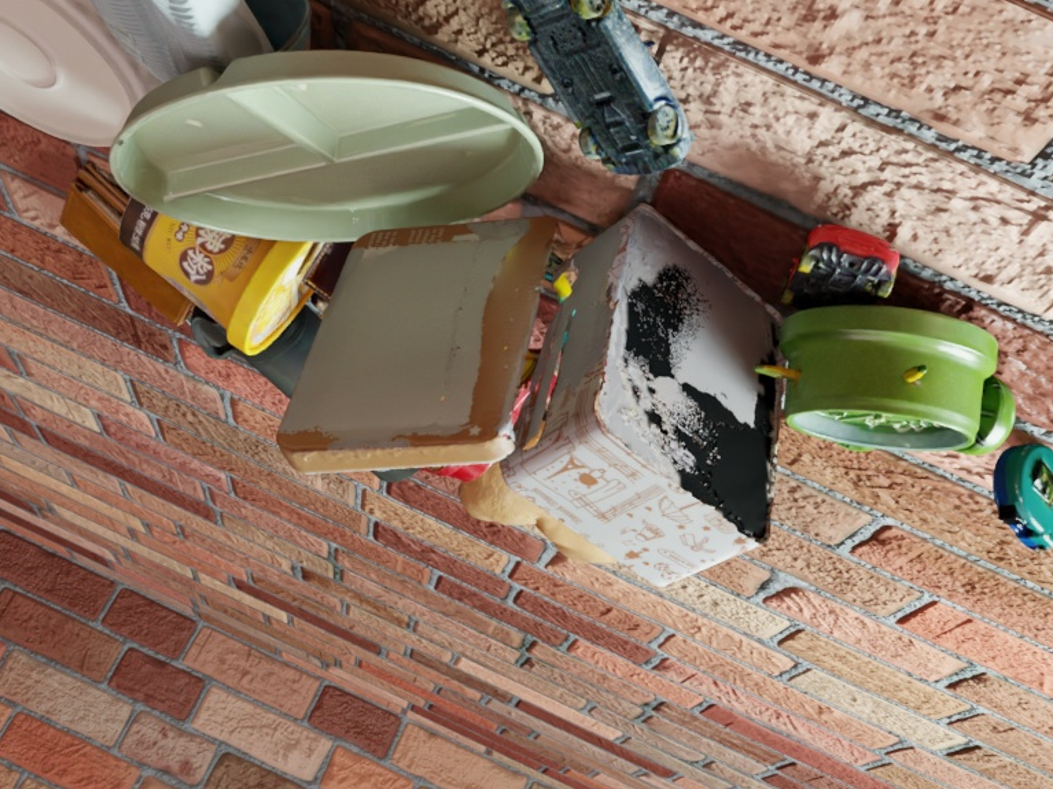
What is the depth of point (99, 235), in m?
0.991
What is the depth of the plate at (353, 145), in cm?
68.6
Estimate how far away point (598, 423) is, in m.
0.629
